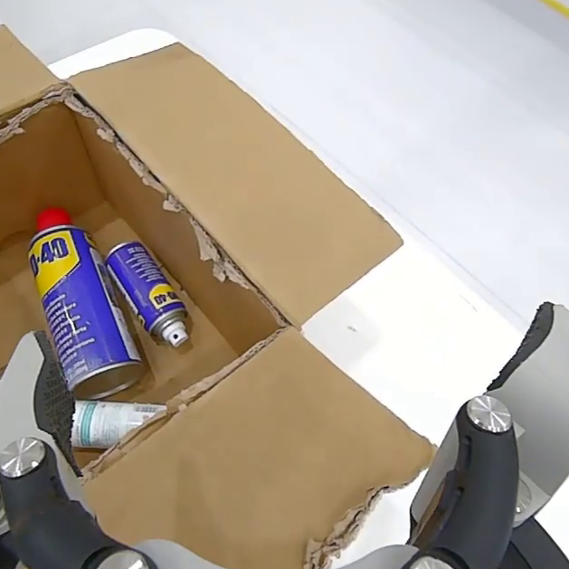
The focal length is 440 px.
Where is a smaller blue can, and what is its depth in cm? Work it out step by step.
Location: (148, 294)
Endpoints: (117, 244), (183, 343)
Apparent size = sqrt((183 - 117)^2 + (343 - 244)^2) = 119 px
Physical size ≈ 11.9 cm
Depth = focal length * physical size / apparent size = 440 * 11.9 / 119 = 44.0 cm
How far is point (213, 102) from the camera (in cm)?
38.6
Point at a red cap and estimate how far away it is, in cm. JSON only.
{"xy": [54, 219], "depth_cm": 44.3}
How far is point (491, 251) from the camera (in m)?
1.379
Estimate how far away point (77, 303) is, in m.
0.387
